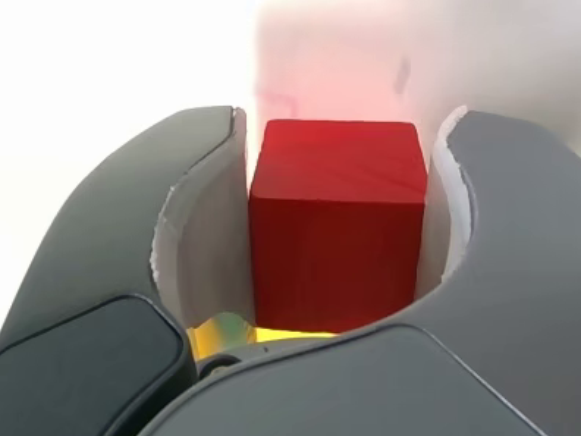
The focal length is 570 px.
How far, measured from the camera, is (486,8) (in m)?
0.158

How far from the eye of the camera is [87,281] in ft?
0.247

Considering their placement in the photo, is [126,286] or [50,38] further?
[50,38]

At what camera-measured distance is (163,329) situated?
0.070m

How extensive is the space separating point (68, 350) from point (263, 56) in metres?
0.124

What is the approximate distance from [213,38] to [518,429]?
0.469ft

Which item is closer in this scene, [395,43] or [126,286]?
[126,286]

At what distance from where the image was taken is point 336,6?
0.529 ft

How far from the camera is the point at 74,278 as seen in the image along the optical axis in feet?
0.249

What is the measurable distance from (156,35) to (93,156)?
5.4cm

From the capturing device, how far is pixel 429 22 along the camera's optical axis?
0.530 feet

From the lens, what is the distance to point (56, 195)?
213 millimetres

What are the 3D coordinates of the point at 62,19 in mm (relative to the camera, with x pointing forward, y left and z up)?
(171, 72, 62)

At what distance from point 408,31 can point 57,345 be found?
13.3 cm

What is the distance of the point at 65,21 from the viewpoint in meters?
0.171

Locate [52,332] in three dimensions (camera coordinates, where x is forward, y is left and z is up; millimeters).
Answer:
(70, 29, -14)

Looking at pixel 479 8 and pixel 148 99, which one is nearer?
pixel 479 8
